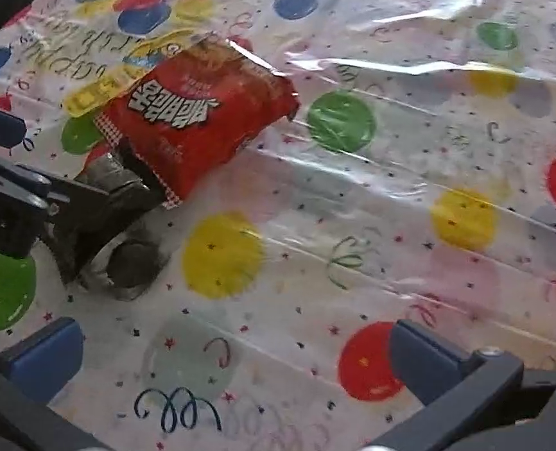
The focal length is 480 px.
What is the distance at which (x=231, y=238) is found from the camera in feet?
0.854

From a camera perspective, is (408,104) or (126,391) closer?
(126,391)

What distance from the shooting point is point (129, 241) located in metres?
0.247

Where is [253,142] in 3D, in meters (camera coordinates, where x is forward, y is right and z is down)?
(0.296, -0.015, -0.052)

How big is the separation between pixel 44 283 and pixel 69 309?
0.077 feet

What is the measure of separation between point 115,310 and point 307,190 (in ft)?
0.417

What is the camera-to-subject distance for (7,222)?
12.8 centimetres

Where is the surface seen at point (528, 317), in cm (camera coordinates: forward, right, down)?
(23.8, 14.0, 5.2)

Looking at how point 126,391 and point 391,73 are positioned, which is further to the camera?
point 391,73

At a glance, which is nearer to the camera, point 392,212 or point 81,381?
point 81,381

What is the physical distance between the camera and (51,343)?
0.101m

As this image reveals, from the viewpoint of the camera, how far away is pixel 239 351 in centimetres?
22.8

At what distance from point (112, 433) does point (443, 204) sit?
0.221 m

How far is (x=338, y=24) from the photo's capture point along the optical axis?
0.366 metres

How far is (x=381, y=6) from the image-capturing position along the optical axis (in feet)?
1.253

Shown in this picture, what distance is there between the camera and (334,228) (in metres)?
0.265

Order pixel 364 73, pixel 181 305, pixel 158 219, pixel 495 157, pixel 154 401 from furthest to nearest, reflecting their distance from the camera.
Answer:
pixel 364 73 > pixel 495 157 > pixel 158 219 > pixel 181 305 > pixel 154 401

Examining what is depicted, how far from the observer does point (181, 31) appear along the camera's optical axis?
34.3 cm

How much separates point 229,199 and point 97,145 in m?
0.098

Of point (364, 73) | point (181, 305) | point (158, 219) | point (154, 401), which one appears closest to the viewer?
point (154, 401)

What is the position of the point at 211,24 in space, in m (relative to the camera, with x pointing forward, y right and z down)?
(0.362, -0.052, -0.163)

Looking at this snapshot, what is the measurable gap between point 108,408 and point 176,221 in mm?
110

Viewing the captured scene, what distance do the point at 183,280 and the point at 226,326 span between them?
34 mm
